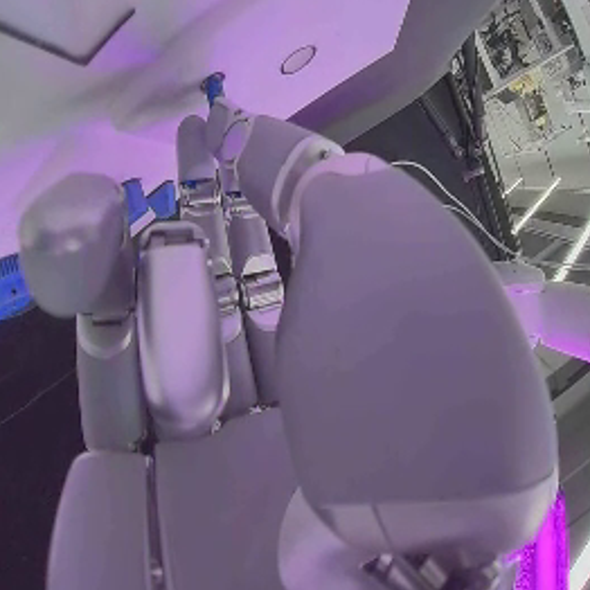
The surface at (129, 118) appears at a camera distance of 11cm.
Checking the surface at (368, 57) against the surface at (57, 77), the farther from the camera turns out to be the surface at (368, 57).
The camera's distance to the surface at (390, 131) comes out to 60cm.
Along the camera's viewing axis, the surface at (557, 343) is 36cm out.
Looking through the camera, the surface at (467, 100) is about 54cm away.
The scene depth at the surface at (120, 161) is 14cm.
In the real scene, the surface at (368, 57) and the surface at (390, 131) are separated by 44cm, point to point.
